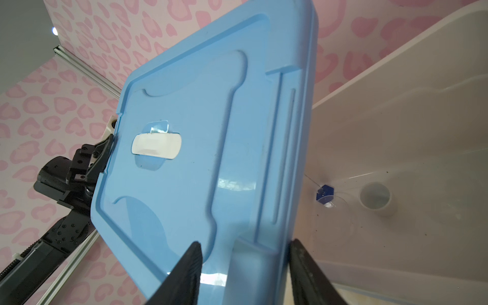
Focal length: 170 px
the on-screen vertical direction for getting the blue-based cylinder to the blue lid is up
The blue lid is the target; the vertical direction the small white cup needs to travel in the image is up.
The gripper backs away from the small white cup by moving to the left.
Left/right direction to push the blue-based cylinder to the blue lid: left.
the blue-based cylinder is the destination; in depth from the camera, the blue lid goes farther
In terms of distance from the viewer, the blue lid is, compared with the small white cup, closer.
